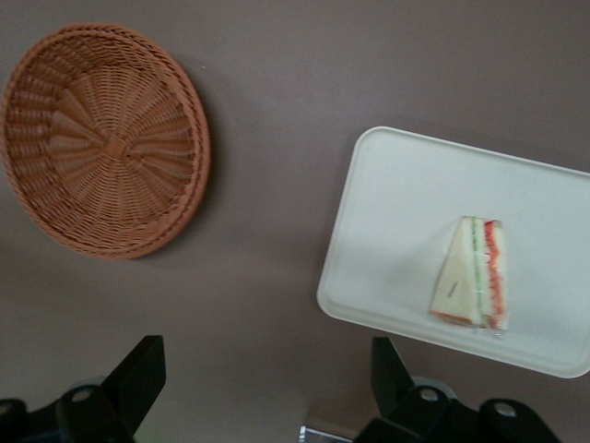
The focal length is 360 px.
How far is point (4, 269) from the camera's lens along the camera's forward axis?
1.853 feet

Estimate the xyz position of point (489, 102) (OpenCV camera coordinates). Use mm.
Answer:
(237, -153, 440)

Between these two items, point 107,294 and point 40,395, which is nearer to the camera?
point 107,294

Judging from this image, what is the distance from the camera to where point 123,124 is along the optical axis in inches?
19.06

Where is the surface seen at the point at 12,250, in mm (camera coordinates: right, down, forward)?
(-447, 38, 557)

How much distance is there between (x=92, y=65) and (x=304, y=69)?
0.928ft

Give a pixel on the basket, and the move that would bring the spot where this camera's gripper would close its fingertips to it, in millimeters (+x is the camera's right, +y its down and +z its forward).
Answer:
(103, 138), offset (-256, -173, 328)

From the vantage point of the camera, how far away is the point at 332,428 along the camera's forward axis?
54.2 centimetres

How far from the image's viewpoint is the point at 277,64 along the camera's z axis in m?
0.463

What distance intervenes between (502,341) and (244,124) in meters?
0.459

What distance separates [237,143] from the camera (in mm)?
485

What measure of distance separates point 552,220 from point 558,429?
0.297m

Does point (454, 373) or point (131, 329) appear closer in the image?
point (454, 373)

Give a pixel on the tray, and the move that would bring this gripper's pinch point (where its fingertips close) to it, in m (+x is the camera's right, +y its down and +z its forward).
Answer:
[396,203], offset (0.144, -0.083, 0.310)

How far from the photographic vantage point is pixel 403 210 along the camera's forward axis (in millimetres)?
474

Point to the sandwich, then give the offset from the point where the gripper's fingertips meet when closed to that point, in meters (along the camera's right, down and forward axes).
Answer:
[473, 273], offset (0.218, 0.003, 0.253)

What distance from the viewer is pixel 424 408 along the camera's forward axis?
9.7 cm

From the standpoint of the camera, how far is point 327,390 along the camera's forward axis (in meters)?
0.533

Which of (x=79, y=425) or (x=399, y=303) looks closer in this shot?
(x=79, y=425)

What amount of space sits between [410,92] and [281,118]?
0.550 ft
